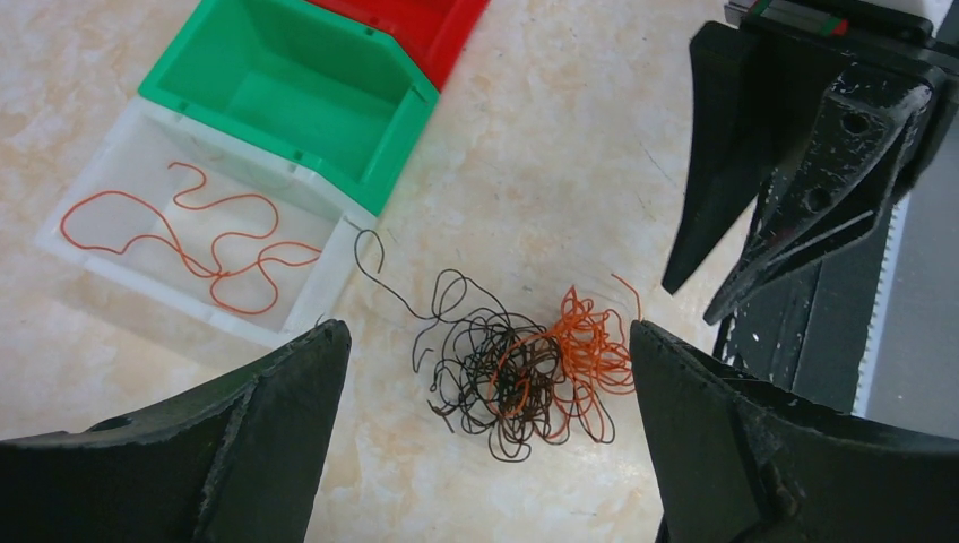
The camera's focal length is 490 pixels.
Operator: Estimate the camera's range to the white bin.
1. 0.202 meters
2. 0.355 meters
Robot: 2.
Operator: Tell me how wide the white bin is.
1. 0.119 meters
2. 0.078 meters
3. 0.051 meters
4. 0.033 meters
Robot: 1.
